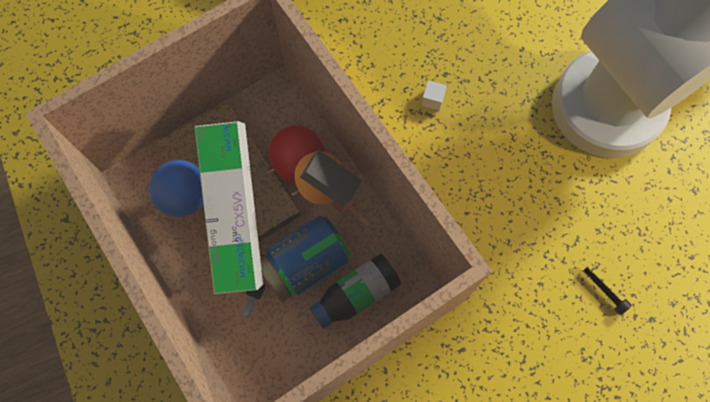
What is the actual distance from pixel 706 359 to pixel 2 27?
1.00 meters

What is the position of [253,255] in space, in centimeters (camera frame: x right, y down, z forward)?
(-10.8, 5.7, 71.4)

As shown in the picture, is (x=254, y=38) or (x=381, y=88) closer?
(x=254, y=38)

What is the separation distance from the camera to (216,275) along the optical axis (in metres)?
0.72

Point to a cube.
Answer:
[434, 95]

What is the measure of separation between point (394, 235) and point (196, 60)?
312 millimetres

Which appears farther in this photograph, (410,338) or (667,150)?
(667,150)

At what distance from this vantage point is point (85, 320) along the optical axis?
2.614 ft

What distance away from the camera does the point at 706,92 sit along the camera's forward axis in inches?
34.82

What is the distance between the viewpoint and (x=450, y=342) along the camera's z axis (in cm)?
78.6

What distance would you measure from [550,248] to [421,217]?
0.683ft

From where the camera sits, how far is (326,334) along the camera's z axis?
787mm

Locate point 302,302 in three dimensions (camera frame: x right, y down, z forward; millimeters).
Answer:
(-62, 121, 799)

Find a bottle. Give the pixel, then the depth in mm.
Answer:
(356, 291), 758 mm

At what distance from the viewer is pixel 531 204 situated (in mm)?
838

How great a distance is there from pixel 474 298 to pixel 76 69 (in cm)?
60.1

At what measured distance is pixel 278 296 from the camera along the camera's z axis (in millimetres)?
752

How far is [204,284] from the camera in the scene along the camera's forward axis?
2.645 feet

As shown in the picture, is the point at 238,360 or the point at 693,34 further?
the point at 238,360
